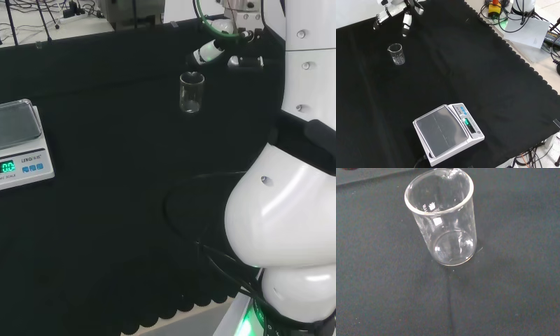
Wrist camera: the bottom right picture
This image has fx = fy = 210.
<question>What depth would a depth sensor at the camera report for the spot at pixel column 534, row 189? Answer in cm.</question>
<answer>32.6 cm</answer>
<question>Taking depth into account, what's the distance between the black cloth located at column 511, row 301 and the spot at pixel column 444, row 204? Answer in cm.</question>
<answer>13.1 cm</answer>
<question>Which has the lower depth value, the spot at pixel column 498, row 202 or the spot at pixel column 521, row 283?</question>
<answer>The spot at pixel column 521, row 283</answer>
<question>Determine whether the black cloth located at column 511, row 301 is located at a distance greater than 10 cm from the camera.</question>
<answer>Yes</answer>
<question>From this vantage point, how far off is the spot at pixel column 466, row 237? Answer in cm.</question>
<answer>23.5 cm</answer>
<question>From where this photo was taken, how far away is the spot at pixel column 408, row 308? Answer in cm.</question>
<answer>25.0 cm</answer>
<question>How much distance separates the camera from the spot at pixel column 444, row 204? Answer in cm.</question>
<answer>24.7 cm</answer>
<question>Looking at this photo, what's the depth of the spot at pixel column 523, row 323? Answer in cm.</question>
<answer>22.0 cm</answer>
